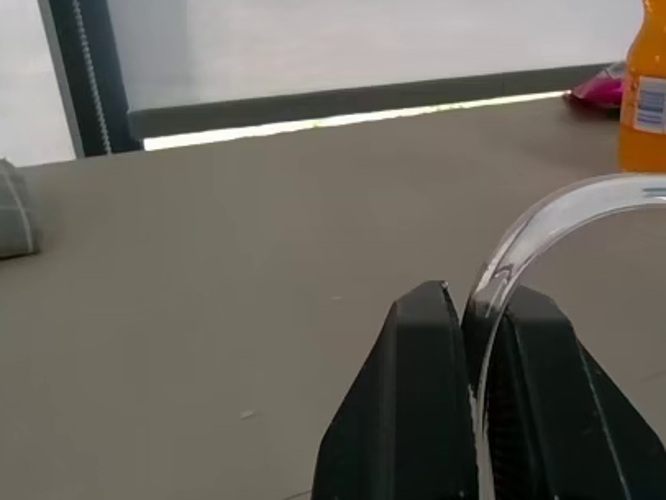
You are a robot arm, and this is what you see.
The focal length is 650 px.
What's the range from the camera to the surface at x=23, y=2?
Answer:
Approximately 61.4 cm.
need distance the surface at x=217, y=394 to the surface at x=153, y=64
Answer:
About 49.5 cm.
From where this photo was taken, how far away is the surface at x=153, y=64?
Answer:
I'd estimate 63.7 cm.
If I'm looking through this camera, how far away is the surface at x=407, y=394?
Answer:
About 6.8 cm from the camera.
Can you measure the surface at x=256, y=87 to the surface at x=64, y=23?
Answer:
Roughly 18.0 cm.
